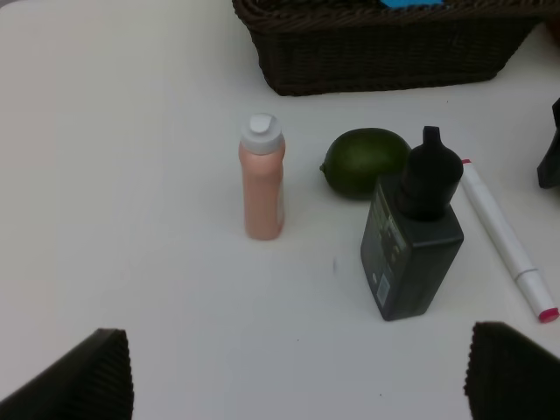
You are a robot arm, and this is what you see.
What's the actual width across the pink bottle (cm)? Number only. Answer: 2.8
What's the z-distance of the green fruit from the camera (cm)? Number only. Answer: 43.1
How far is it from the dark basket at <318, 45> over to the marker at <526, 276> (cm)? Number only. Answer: 26.0
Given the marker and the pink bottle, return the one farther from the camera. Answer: marker
